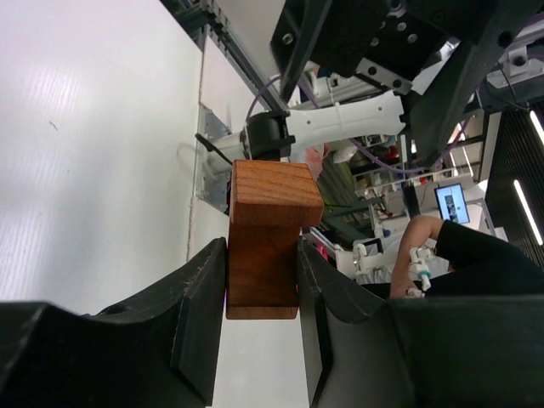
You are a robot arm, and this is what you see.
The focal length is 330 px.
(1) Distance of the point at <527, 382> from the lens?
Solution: It's roughly 2.9 cm from the lens.
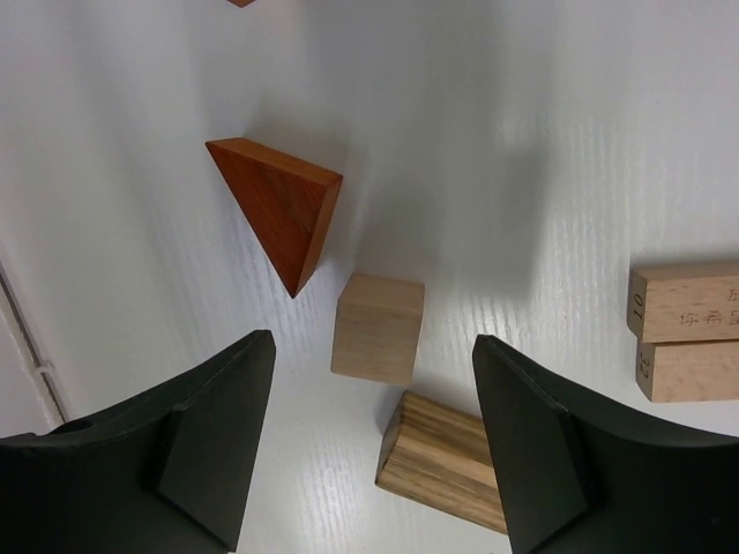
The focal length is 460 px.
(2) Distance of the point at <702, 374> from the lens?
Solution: It's roughly 16.4 cm from the lens.
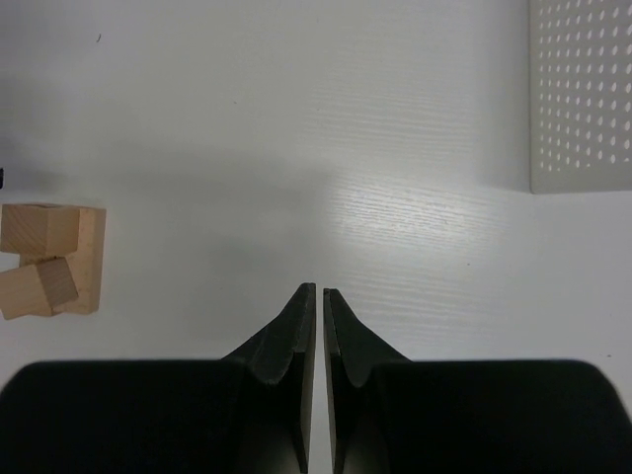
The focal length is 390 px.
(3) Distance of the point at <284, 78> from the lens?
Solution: It's roughly 27.1 cm from the lens.
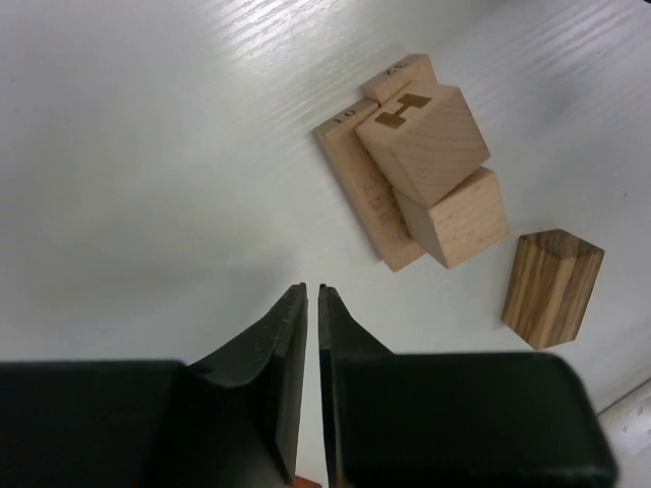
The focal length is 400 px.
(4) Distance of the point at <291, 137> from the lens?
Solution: It's roughly 15.9 cm from the lens.
